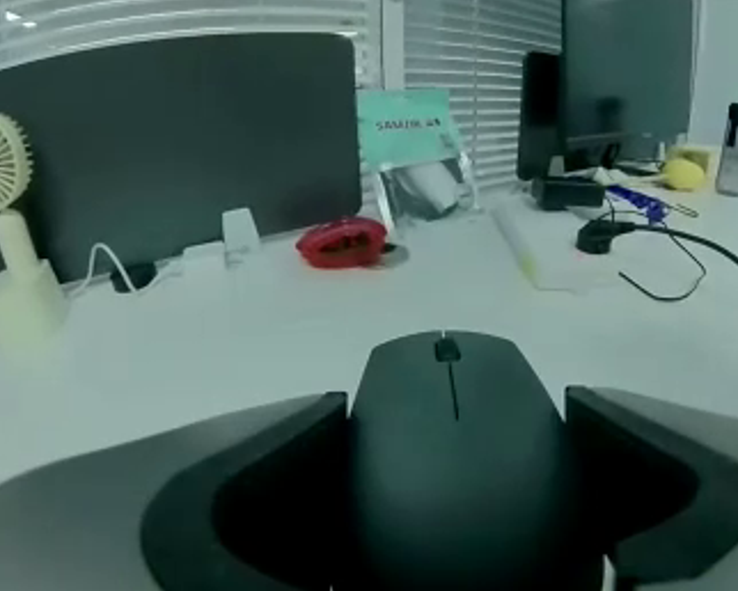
The scene depth at the matte black computer mouse @ (461, 484) is 3 inches.
Of the two, pixel (168, 200) and pixel (571, 349), the one nearest the camera is pixel (571, 349).
The camera sees pixel (599, 209) at a depth of 16 inches.
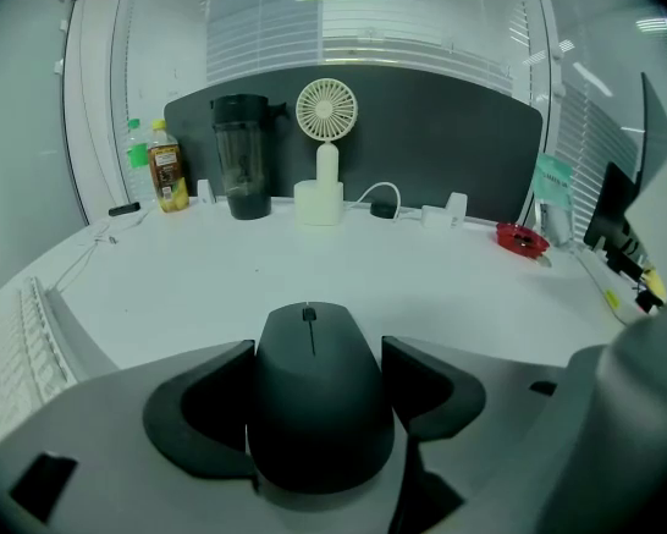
The scene depth at the white worktop @ (423, 279) is 7 inches.
Of the two, pixel (247, 291) and pixel (170, 220), the one nearest the camera is pixel (247, 291).
The camera sees pixel (280, 133) at a depth of 10 inches.
